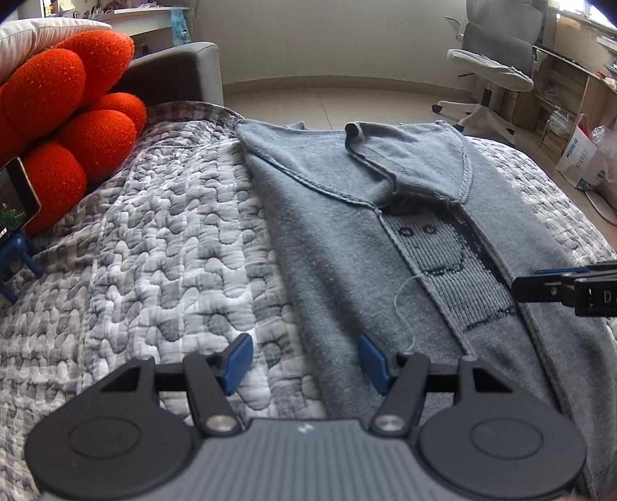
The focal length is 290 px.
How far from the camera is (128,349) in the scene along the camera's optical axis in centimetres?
16.3

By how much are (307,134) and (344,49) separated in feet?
5.946

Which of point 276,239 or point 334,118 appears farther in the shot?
point 334,118

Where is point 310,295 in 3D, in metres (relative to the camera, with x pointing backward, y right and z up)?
(-0.179, 0.003, -0.015)

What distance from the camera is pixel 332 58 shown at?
157.2cm

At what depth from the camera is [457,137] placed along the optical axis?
1.073 ft

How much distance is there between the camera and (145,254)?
217mm

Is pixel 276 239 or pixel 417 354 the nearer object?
pixel 417 354

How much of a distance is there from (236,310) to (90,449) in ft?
0.463

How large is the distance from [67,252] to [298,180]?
10.11 inches

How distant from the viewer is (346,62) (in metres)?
1.597

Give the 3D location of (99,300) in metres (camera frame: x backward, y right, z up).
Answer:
(-0.190, -0.166, -0.024)

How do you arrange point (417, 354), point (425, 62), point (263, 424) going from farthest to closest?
point (425, 62) → point (417, 354) → point (263, 424)

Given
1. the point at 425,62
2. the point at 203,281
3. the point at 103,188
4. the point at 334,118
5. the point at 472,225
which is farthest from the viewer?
the point at 425,62

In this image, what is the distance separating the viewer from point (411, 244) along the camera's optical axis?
0.698 ft

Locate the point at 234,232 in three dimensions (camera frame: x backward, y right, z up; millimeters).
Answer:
(-226, -57, 31)

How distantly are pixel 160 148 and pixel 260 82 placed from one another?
1733 mm

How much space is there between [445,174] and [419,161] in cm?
3.2

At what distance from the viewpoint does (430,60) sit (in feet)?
5.072

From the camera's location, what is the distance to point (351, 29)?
1.402 meters

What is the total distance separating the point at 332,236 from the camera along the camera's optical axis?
0.680 ft

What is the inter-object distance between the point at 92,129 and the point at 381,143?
37.4 centimetres

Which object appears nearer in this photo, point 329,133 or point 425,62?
point 329,133
